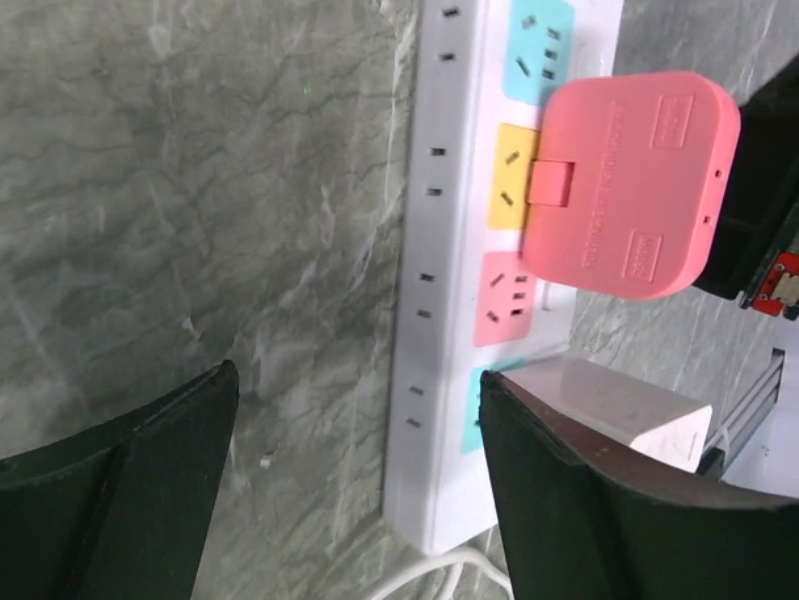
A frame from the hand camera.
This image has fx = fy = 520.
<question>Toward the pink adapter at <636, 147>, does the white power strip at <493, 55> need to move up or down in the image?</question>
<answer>down</answer>
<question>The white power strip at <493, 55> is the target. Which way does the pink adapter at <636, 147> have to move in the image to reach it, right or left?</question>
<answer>left</answer>
